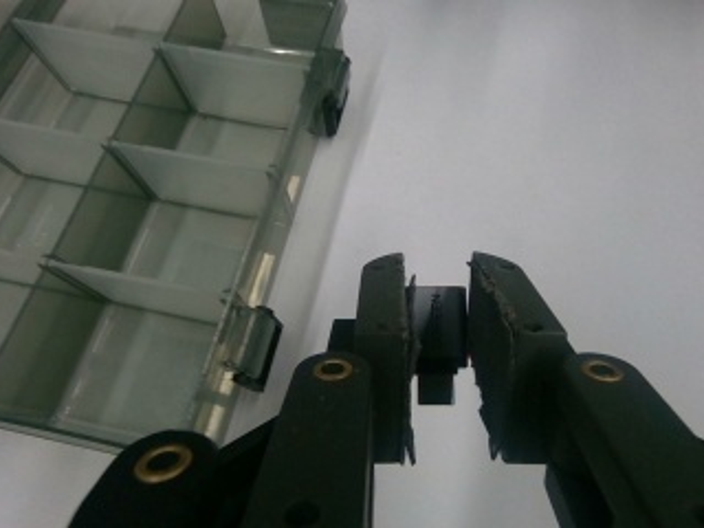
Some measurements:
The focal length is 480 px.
est. distance the box near (95, 221) to pixel (36, 289): 3.3 centimeters.
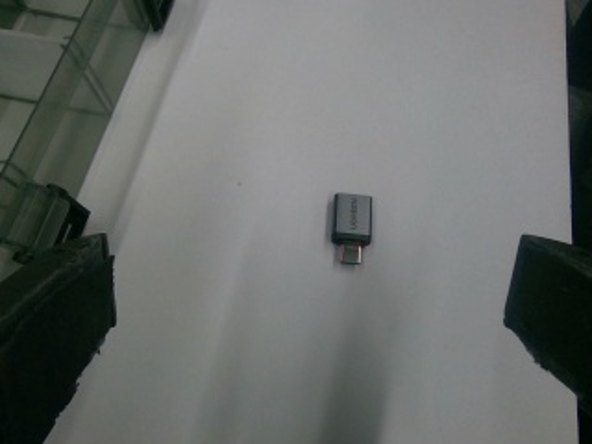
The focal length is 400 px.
est. distance the adapter near (352, 226) to pixel (204, 326): 6.5 centimeters.
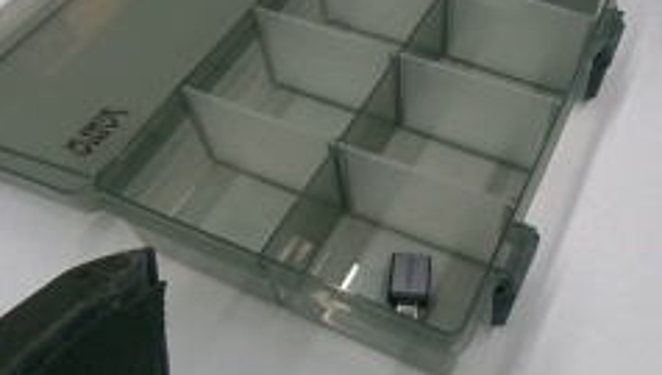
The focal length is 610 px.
est. distance pixel (477, 231) to the small dark block near (410, 279): 2.9 centimeters.
